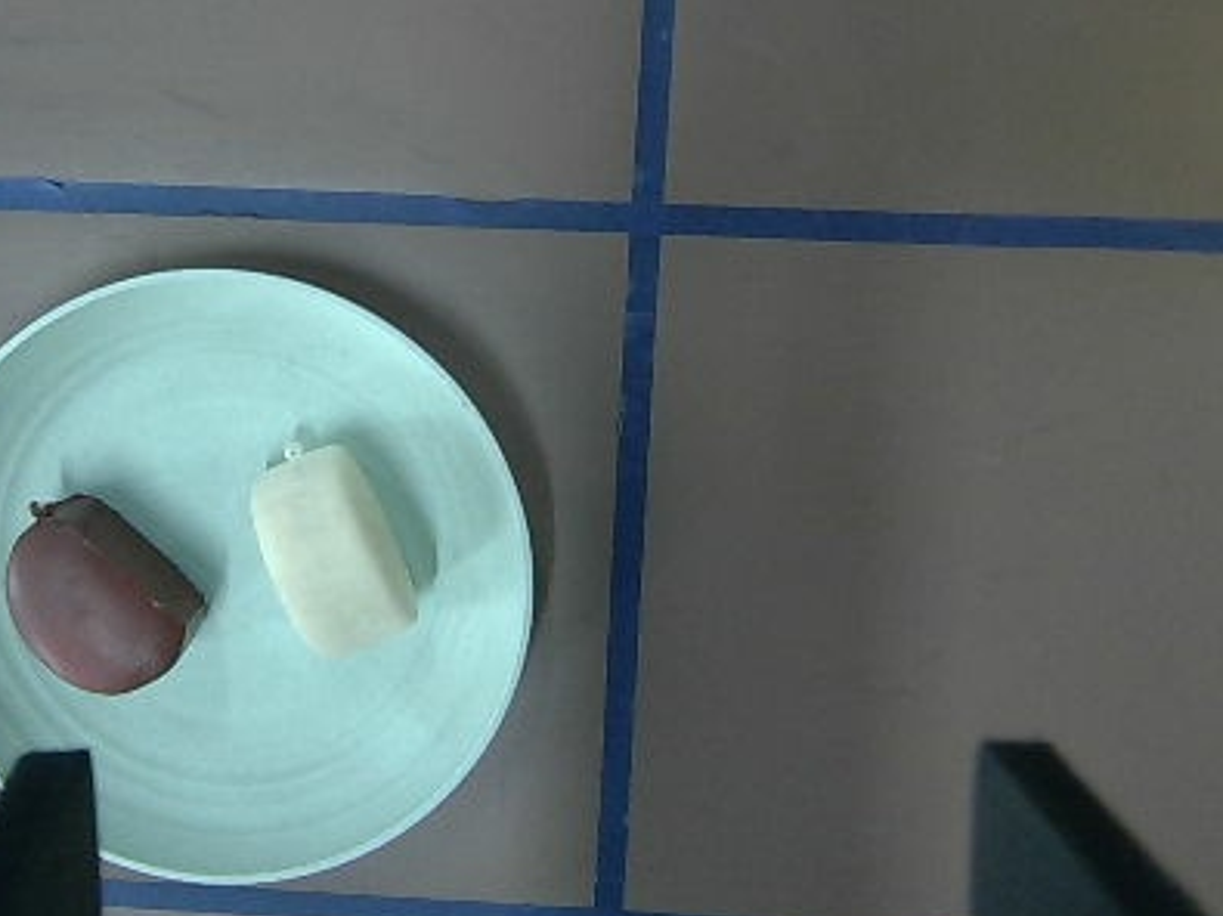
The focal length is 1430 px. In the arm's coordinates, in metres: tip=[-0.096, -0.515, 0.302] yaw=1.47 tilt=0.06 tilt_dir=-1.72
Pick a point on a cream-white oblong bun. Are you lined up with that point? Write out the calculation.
Cream-white oblong bun: at (326, 540)
Where the gripper would land: (513, 346)
Error right in the picture ≈ -0.057 m
Error up in the picture ≈ -0.053 m
Picture right, in the arm's axes = (cos(yaw), sin(yaw)) = (cos(1.47), sin(1.47)) = (0.101, 0.995)
Picture up, in the arm's axes = (-sin(yaw), cos(yaw)) = (-0.995, 0.101)
Move = error right × picture right + error up × picture up = -0.057 × (0.101, 0.995) + (-0.053) × (-0.995, 0.101) = (0.047, -0.062) m
Target = tip + move = (-0.096, -0.515) + (0.047, -0.062) = (-0.049, -0.577) m
Length of the move = √(0.047² + (-0.062)²) = 0.078 m
Lined up (within 0.02 m)? 0.078 ≥ 0.02, so no
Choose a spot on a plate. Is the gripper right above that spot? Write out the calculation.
Plate: at (270, 759)
Where the gripper would land: (513, 346)
Error right in the picture ≈ -0.082 m
Error up in the picture ≈ -0.140 m
Picture right, in the arm's axes = (cos(yaw), sin(yaw)) = (cos(1.47), sin(1.47)) = (0.101, 0.995)
Picture up, in the arm's axes = (-sin(yaw), cos(yaw)) = (-0.995, 0.101)
Move = error right × picture right + error up × picture up = -0.082 × (0.101, 0.995) + (-0.140) × (-0.995, 0.101) = (0.131, -0.096) m
Target = tip + move = (-0.096, -0.515) + (0.131, -0.096) = (0.035, -0.611) m
Length of the move = √(0.131² + (-0.096)²) = 0.162 m
Lined up (within 0.02 m)? 0.162 ≥ 0.02, so no
